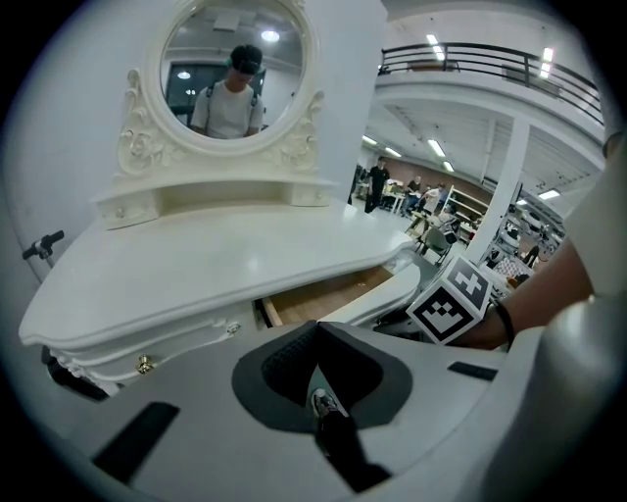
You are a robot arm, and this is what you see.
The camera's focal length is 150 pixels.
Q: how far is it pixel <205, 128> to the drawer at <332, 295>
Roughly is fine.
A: 61 cm
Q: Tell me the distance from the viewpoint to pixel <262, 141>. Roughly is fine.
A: 40 cm
